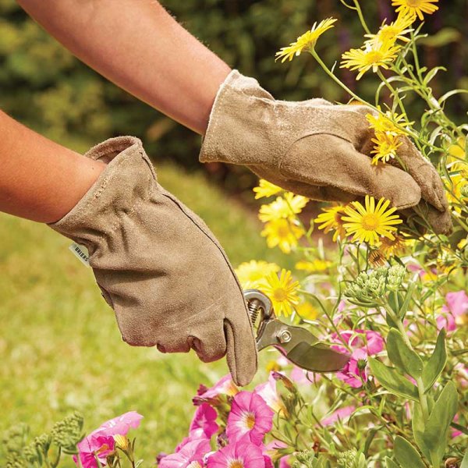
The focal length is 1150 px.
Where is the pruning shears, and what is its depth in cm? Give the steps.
Position in the image: (291, 338)
Edges: (243, 293), (337, 371)
Size in pixels = sqrt((337 - 243)^2 + (371 - 293)^2) = 122 px
Physical size: about 11.2 cm
Depth = focal length * physical size / size in pixels = 1150 * 11.2 / 122 = 105.6 cm
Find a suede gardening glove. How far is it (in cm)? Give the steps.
Position in the image: (317, 150)
Edges: (211, 110), (445, 199)
Size in pixels = sqrt((445 - 211)^2 + (199 - 110)^2) = 250 px
Physical size: about 22.6 cm
Depth = focal length * physical size / size in pixels = 1150 * 22.6 / 250 = 104.0 cm
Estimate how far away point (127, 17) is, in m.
1.115
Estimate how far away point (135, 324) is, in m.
0.998
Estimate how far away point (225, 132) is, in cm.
106.0
